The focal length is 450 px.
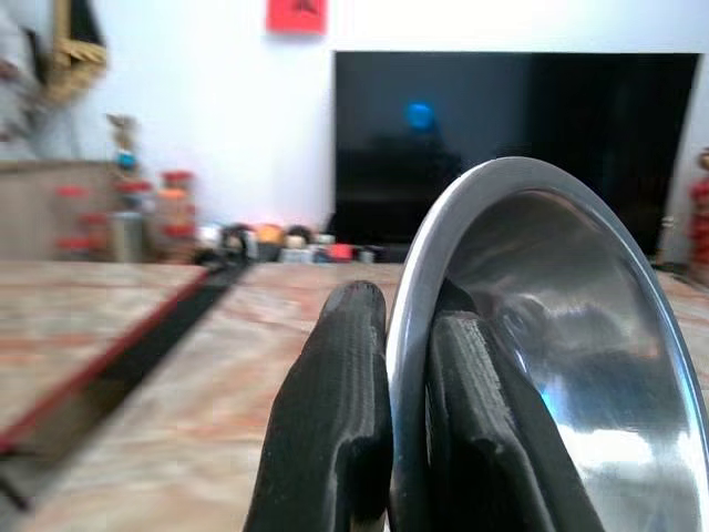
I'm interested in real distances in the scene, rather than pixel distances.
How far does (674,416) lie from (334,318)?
0.141m

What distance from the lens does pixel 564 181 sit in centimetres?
13.3

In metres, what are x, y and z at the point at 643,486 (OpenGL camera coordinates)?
(0.093, -0.072, -0.145)

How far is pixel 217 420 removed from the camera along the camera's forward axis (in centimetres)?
46.8

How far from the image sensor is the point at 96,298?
848 mm

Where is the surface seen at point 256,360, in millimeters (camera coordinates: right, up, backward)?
(-134, -128, -601)

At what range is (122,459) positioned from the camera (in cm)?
41.0

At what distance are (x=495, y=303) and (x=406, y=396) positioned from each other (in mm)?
86

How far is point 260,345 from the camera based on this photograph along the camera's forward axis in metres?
0.648

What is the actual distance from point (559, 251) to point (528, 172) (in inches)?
1.55

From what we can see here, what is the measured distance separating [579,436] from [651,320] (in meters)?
0.047

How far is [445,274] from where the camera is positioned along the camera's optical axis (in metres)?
0.089

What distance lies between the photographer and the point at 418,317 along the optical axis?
7.8cm

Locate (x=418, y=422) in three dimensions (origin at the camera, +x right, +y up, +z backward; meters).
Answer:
(0.010, -0.025, -0.072)

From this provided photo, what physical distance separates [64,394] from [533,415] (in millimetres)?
617

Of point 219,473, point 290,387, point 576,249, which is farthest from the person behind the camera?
point 219,473

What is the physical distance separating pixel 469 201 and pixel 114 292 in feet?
3.051

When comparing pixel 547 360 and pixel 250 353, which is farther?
pixel 250 353

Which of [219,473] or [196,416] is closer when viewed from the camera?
[219,473]

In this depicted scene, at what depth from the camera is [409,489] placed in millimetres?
68

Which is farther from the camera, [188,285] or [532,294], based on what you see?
[188,285]

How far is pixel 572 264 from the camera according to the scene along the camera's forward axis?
153 mm

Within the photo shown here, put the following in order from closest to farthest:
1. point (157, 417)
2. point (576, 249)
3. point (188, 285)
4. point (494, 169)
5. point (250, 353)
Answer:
point (494, 169) → point (576, 249) → point (157, 417) → point (250, 353) → point (188, 285)
